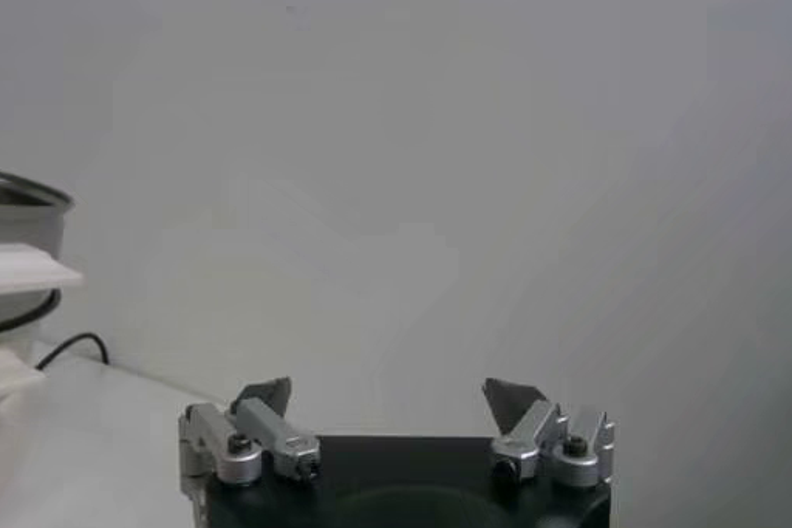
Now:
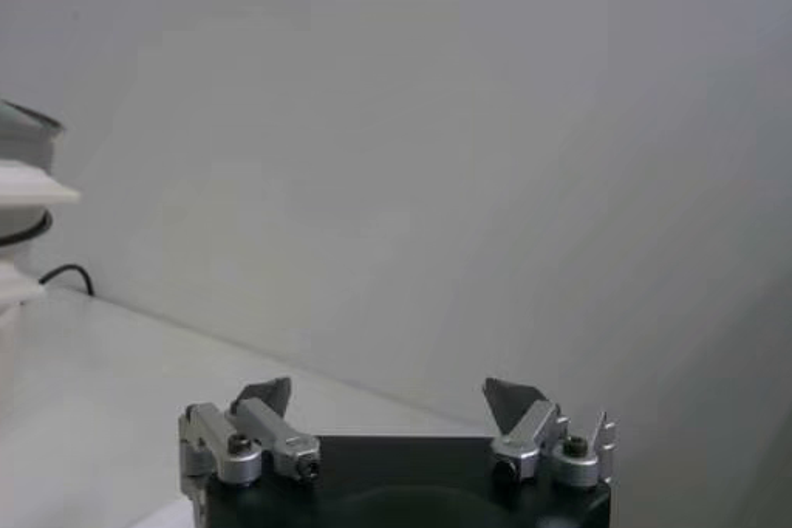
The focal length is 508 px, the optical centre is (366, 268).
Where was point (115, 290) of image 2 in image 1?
[127, 359]
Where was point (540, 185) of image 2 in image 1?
[561, 236]
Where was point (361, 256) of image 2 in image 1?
[378, 315]
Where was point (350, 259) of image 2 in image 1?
[367, 319]
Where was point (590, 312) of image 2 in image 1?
[624, 367]
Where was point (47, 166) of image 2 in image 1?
[53, 245]
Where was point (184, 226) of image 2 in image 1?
[198, 291]
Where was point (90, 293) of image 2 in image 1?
[105, 361]
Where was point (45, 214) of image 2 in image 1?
[53, 292]
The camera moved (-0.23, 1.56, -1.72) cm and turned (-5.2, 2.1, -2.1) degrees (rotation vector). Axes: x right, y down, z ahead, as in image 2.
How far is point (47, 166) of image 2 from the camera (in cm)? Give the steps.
Match in image 1: (53, 245)
Lens distortion: small
Without the rotation = (53, 245) rotated by (5.2, -2.1, 2.1) degrees = (26, 185)
Parallax in x = 26 - 47 = -21 px
Pixels from centre = 26 - 366 = -340 px
Depth = (focal length * move right - pixels from centre * move ahead) / parallax = (508 * (-0.23) - (-340) * (-1.72)) / (-21) = (-116.84 - 584.8) / (-21) = -701.64 / (-21) = 33.4 cm
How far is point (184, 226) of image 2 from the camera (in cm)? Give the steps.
Match in image 1: (198, 291)
Lens distortion: small
Without the rotation = (198, 291) rotated by (5.2, -2.1, 2.1) degrees = (177, 238)
Parallax in y = 238 - 226 = 12 px
Pixels from centre = 238 - 268 = -30 px
Depth = (focal length * move down - pixels from centre * move ahead) / parallax = (508 * 1.56 - (-30) * (-1.72)) / 12 = (792.48 - 51.6) / 12 = 740.88 / 12 = 61.7 cm
